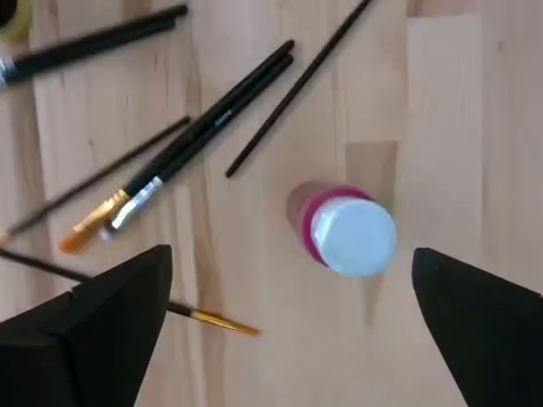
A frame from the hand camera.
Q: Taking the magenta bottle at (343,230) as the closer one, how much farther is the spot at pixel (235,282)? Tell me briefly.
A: The gap is 10.1 cm.
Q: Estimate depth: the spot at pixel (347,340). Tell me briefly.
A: It's roughly 23.1 cm from the lens.
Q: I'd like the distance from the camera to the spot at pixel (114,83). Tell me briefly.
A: Depth: 21.3 cm.
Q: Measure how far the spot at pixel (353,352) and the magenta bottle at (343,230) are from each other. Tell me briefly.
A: Approximately 14.0 cm.
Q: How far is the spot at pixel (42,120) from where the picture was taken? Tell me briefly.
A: Its depth is about 21.3 cm.
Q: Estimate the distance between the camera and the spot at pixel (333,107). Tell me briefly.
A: Around 21.8 cm.
